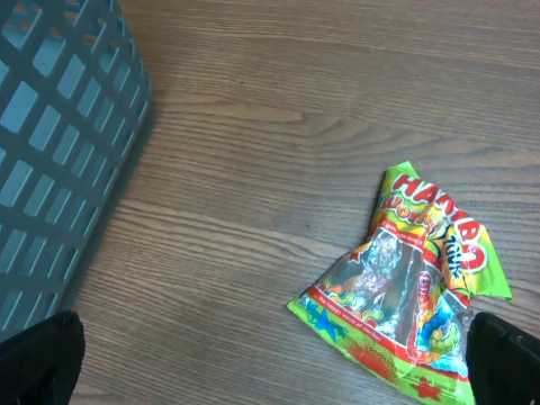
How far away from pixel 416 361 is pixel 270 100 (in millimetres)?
265

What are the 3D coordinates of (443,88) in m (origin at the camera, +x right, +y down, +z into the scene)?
(0.171, -0.112, 0.357)

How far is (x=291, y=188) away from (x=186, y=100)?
0.487 feet

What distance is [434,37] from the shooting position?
14.81 inches

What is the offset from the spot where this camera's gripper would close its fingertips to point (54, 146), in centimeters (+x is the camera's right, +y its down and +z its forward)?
(-13.3, -6.9, 13.1)

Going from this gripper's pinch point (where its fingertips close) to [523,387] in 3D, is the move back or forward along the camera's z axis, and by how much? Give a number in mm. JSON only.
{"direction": "back", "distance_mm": 32}

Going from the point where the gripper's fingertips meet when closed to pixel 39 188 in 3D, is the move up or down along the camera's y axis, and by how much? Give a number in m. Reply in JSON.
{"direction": "up", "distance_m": 0.043}

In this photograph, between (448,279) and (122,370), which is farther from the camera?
(122,370)

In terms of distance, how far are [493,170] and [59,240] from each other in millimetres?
361

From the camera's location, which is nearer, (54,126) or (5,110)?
(5,110)

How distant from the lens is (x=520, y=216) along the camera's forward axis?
1.021ft

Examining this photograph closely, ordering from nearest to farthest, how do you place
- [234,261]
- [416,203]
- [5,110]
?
1. [5,110]
2. [416,203]
3. [234,261]

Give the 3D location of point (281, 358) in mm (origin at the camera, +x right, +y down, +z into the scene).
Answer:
(10, 126, 295)

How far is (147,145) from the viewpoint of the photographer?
0.37 metres

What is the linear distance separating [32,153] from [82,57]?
0.07m

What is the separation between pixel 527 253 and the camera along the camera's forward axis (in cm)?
30.1

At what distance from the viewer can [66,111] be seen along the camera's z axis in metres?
0.23

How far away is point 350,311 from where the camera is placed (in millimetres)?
269

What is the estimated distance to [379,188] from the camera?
1.088 feet

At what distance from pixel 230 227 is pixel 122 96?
0.462 feet

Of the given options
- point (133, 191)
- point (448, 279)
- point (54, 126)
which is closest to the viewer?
point (54, 126)

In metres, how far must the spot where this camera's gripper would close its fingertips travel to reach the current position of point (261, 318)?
0.22

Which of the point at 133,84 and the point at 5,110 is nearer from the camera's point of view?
the point at 5,110

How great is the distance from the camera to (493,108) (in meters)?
0.34

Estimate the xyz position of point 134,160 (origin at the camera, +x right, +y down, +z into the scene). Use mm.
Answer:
(-135, -42, 364)

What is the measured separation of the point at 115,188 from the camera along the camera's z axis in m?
0.35

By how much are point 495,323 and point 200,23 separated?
0.42m
